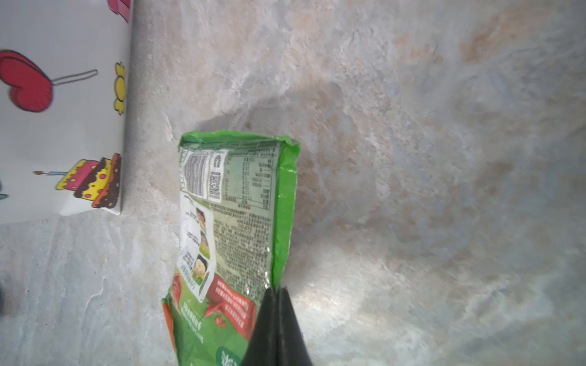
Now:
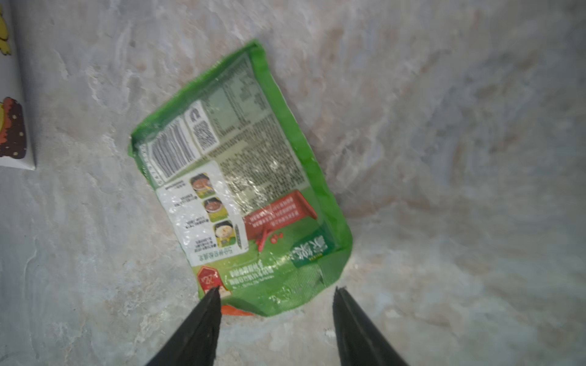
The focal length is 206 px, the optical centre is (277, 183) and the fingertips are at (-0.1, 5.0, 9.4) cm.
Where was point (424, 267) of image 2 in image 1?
out of view
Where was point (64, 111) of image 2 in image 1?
[162, 170]
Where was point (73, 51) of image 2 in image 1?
[183, 118]
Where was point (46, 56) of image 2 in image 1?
[154, 117]
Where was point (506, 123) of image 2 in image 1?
out of view
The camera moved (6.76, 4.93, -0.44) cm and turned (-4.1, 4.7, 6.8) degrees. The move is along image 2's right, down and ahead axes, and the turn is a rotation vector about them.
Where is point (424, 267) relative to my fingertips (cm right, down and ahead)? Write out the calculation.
Same point in image 1: out of view, so can't triangulate
Depth by eye ≈ 11.9 cm
Right of the camera ≈ 8.6 cm
Down from the camera ≈ 4.6 cm
Offset = (right, down, depth) − fingertips = (8.6, 4.6, 11.9) − (-0.1, 5.0, 9.4) = (8.7, -0.4, 2.5) cm
Would closing now pinch that exact spot? no
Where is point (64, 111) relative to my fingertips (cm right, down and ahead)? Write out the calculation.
Same point in image 1: (162, 170)
Lens distortion: small
Without the rotation = (162, 170) rotated by (4.1, -4.7, -6.8) degrees = (136, 170)
Parallax in x = 136 − 64 = 72 px
Pixels from centre = 136 − 277 = -141 px
Depth = (focal length × move right − pixels from centre × move ahead) / parallax = (206 × 6.76 − (-141) × (-0.44)) / 72 = (1392.56 − 62.04) / 72 = 1330.52 / 72 = 18.5 cm
Right of the camera ≈ -19.2 cm
Down from the camera ≈ -6.1 cm
Offset = (right, down, depth) − fingertips = (-19.2, -6.1, 18.5) − (-0.1, 5.0, 9.4) = (-19.1, -11.1, 9.1) cm
Would closing now pinch that exact spot? no
